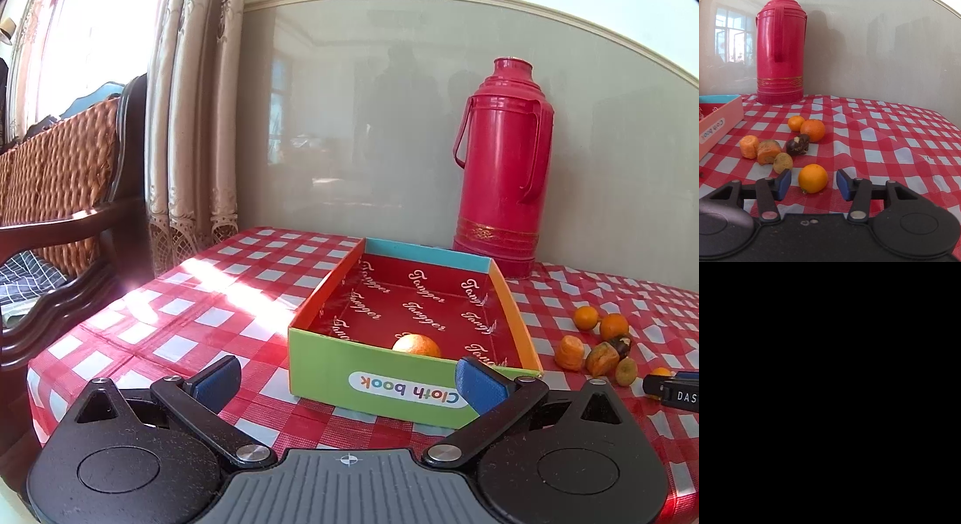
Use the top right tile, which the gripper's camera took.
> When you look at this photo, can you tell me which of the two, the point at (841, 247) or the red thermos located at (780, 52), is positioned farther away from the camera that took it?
red thermos located at (780, 52)
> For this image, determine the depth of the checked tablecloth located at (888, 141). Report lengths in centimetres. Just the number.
26.5
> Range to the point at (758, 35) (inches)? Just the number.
13.1
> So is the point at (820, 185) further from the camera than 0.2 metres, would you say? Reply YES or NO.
NO
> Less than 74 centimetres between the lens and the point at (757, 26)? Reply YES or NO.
YES
